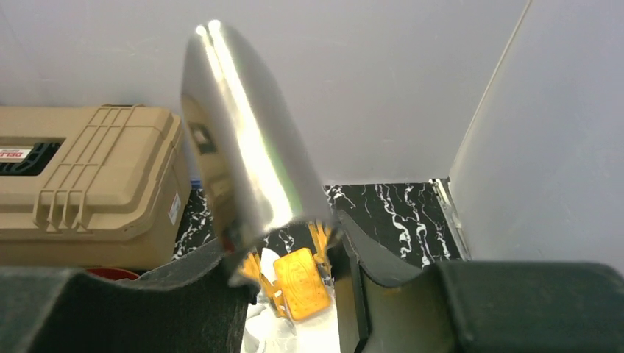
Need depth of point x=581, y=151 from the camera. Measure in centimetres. 37.9
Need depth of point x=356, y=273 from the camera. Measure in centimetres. 8.0
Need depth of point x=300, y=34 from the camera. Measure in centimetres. 50.7
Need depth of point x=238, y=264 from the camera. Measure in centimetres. 9.8
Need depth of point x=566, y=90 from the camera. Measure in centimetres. 40.1
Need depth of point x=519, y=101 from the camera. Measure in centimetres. 49.5
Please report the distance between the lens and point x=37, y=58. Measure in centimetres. 51.2
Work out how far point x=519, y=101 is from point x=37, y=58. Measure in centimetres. 77.4
